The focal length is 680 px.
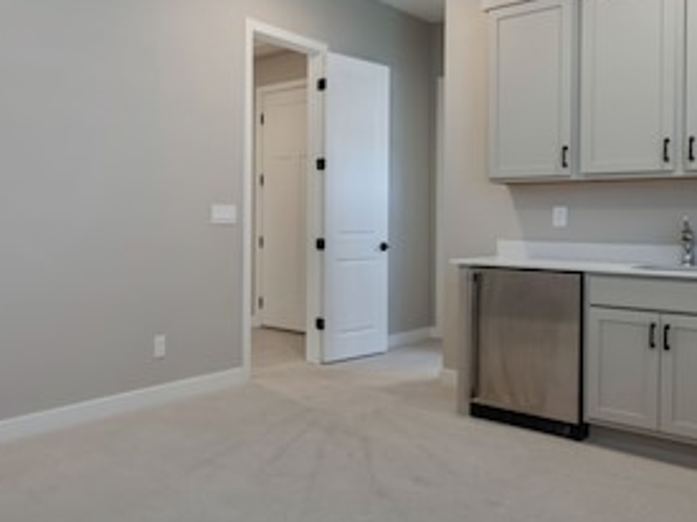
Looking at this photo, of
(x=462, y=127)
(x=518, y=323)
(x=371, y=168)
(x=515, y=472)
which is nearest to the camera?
(x=515, y=472)

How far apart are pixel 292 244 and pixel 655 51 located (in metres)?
3.64

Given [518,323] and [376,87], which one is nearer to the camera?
[518,323]

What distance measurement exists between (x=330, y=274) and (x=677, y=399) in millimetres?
2529

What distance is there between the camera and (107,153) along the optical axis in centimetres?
360

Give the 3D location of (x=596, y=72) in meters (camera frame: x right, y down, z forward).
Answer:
(1.29, -1.01, 3.75)

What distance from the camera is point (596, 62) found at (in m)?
3.74

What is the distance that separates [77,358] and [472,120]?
2832 millimetres

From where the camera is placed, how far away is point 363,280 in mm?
5497

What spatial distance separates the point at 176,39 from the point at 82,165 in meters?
1.02

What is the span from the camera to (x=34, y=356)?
3303 millimetres

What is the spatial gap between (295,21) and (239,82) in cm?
76

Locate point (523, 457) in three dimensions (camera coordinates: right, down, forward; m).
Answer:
(0.78, 0.90, 3.33)

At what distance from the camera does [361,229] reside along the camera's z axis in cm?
542

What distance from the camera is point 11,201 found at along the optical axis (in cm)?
316

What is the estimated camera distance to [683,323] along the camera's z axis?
3.28 metres

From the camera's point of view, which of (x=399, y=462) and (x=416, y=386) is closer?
(x=399, y=462)

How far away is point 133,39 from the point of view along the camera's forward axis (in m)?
3.69

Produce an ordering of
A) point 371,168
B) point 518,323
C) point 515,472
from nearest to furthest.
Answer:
1. point 515,472
2. point 518,323
3. point 371,168

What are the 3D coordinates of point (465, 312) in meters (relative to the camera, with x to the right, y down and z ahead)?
(0.62, 0.28, 3.96)

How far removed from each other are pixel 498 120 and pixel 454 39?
792 mm

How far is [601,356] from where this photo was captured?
3.52m

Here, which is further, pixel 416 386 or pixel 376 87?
pixel 376 87
